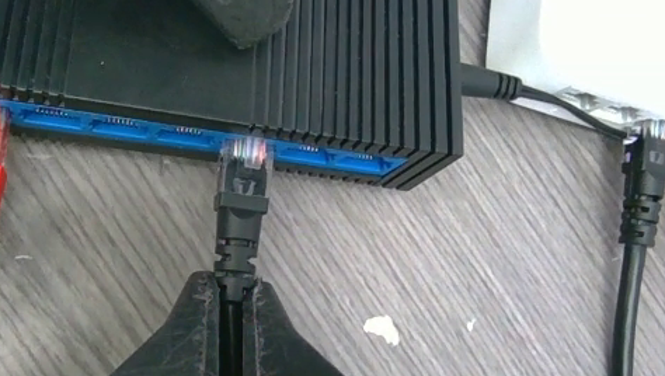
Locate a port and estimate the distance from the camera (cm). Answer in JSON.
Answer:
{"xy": [300, 155], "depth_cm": 14.6}

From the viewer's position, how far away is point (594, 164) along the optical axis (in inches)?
8.04

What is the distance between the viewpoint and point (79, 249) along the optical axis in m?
0.138

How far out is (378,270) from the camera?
6.61 inches

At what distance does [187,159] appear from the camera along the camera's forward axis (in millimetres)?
153

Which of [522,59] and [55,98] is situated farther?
[522,59]

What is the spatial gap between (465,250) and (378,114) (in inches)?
2.37

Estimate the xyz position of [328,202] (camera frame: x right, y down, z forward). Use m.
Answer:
(-0.001, 0.004, 0.166)

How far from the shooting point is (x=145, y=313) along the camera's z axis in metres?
0.141

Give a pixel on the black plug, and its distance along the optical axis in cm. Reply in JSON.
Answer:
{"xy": [244, 178], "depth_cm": 13.3}

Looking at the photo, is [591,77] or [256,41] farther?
[591,77]

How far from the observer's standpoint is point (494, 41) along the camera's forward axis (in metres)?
0.190

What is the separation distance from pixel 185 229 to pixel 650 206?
0.447 feet

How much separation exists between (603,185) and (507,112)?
40 mm

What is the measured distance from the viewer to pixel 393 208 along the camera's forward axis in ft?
0.569

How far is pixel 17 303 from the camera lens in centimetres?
13.0

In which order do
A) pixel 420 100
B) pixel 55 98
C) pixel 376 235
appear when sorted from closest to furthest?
1. pixel 55 98
2. pixel 420 100
3. pixel 376 235

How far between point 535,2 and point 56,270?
0.472ft

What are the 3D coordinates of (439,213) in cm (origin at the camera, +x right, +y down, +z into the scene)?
(3.0, 0.8, 17.9)
